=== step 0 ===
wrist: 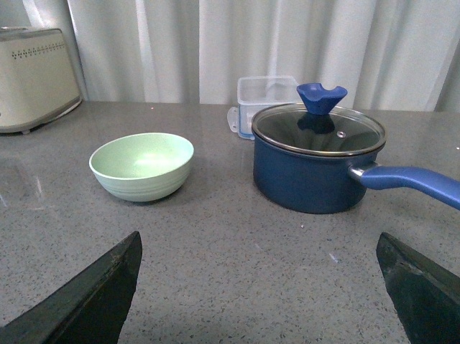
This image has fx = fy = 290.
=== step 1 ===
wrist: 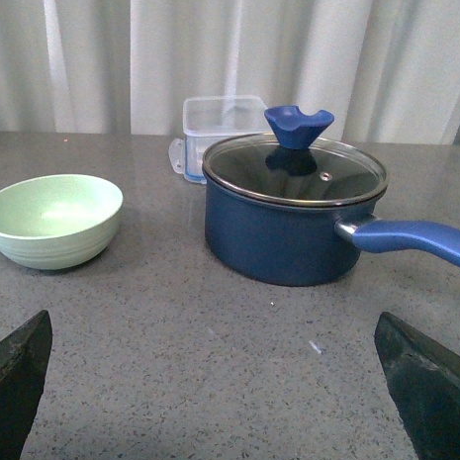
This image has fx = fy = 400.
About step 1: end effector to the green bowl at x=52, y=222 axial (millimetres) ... 306
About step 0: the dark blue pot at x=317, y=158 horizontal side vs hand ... right
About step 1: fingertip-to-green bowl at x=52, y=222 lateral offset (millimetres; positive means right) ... -143
